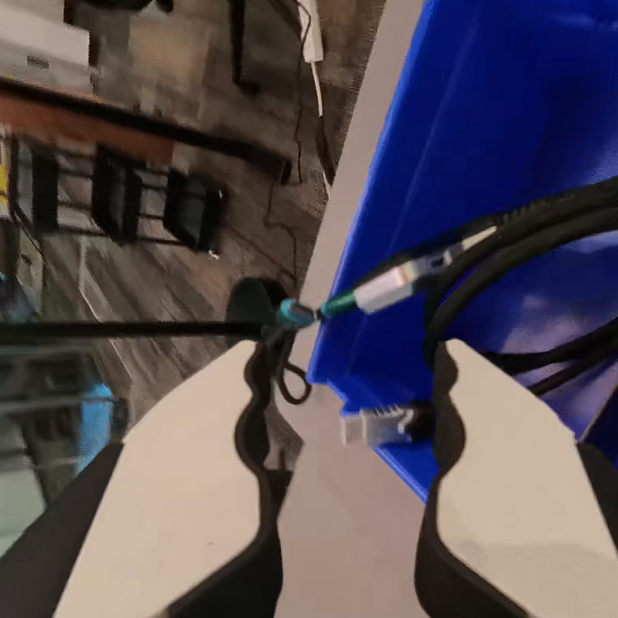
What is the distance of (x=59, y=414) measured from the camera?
4299 mm

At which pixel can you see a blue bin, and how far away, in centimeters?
(554, 48), 24.8 centimeters

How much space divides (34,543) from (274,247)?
178.3cm

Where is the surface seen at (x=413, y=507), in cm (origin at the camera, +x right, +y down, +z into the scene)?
(8.2, 15.4, 34.8)

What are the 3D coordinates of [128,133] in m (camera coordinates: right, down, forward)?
(-0.786, -0.754, 2.409)

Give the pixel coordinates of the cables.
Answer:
(585, 247)

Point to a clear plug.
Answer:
(372, 429)

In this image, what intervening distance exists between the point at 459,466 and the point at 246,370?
0.179ft

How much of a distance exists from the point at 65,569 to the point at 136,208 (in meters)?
1.964

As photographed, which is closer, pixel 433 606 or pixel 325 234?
pixel 433 606

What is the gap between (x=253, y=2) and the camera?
1.957 metres

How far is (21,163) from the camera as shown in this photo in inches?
70.00

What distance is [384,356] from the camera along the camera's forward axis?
0.303 metres

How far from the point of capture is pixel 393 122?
237 millimetres

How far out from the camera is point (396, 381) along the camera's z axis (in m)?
0.298

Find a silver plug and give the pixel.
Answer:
[388,291]

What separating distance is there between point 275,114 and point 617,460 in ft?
5.881

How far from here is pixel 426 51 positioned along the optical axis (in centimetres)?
22.8

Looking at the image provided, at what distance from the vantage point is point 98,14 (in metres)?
3.387
